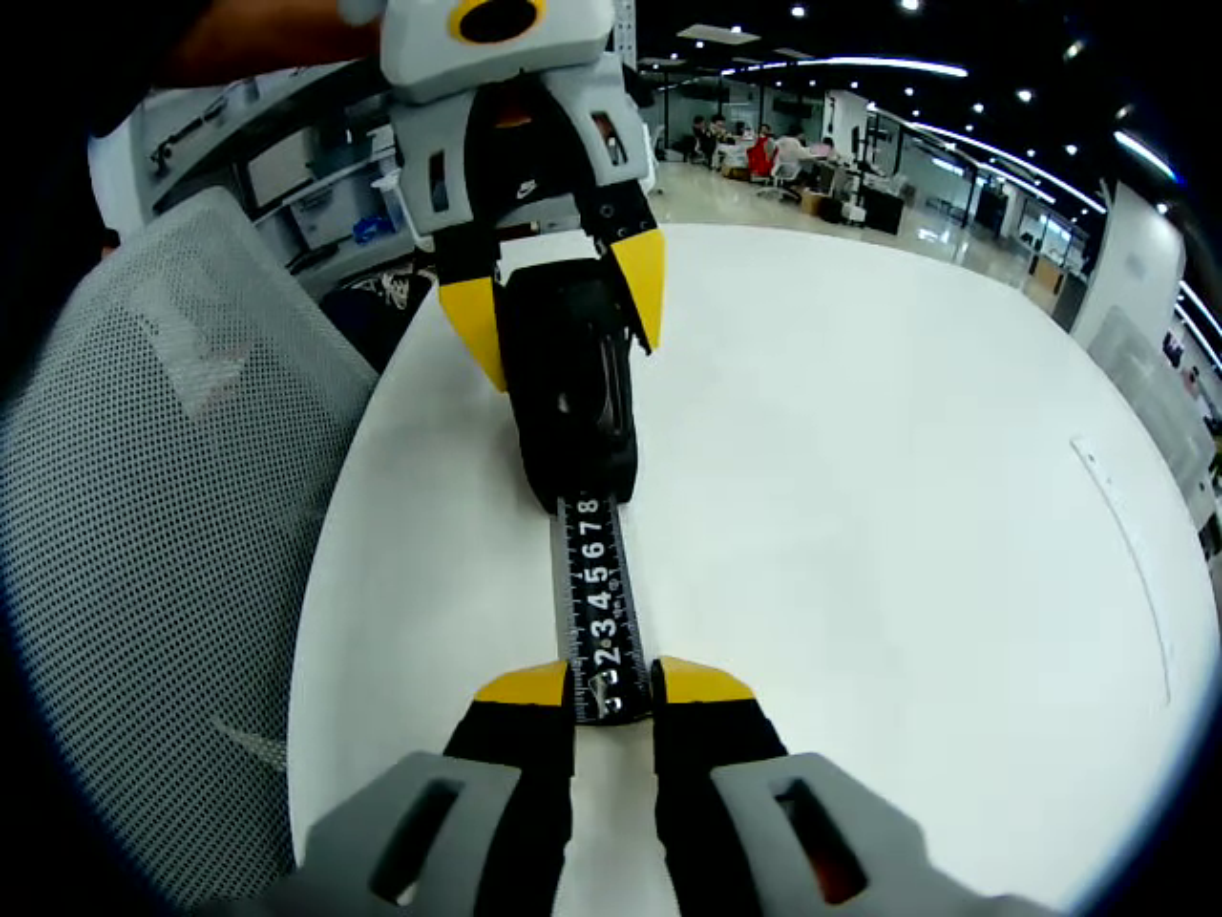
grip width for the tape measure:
2.3 cm
